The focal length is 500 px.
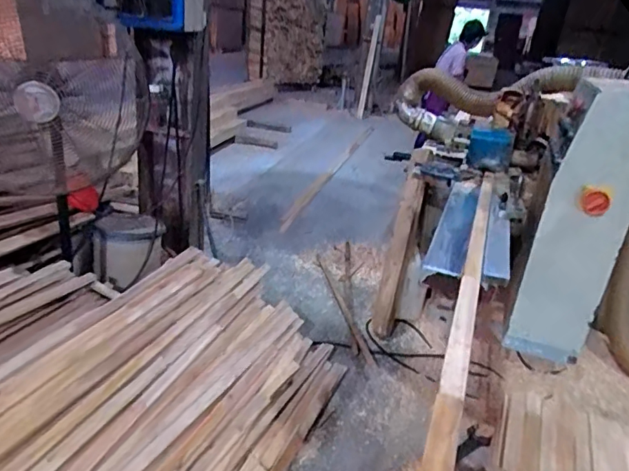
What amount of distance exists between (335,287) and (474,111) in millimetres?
1210

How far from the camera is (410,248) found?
2.602 m

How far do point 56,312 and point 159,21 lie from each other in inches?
52.09

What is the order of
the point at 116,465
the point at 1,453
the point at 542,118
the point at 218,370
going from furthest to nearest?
the point at 542,118 > the point at 218,370 > the point at 116,465 > the point at 1,453

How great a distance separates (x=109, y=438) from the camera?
4.477 feet

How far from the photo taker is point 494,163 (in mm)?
2224

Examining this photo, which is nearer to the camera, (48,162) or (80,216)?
(80,216)

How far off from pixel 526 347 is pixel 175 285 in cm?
131.1

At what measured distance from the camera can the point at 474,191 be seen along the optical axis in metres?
1.976

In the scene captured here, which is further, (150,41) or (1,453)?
(150,41)

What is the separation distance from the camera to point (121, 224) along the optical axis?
241.3 cm

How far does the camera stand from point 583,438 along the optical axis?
1374 millimetres

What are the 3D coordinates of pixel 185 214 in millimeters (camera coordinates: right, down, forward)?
(-646, -104, 2436)

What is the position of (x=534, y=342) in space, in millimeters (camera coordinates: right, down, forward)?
(735, 361, 1713)

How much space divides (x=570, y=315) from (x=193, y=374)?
125.0cm

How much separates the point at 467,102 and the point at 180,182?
1.535m

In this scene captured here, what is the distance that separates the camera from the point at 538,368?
2.395m

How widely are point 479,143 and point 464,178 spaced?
0.702ft

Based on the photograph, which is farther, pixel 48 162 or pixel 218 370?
pixel 48 162

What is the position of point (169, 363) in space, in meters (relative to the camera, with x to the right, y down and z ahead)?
(-0.497, 0.438, 1.669)

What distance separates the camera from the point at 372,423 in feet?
6.413

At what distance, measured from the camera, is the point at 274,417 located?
69.95 inches

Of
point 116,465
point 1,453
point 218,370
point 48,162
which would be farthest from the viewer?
point 48,162
